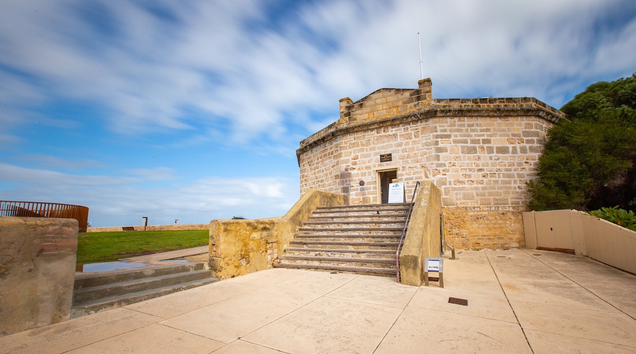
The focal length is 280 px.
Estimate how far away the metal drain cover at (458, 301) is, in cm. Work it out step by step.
Edges: (448, 299), (468, 303)
True size ≈ 30.5 cm
Size in the image = √((468 − 448)² + (303 − 299)²) = 20 px
Depth = focal length × true size ÷ size in the image = 280 × 30.5 ÷ 20 = 427.0 cm
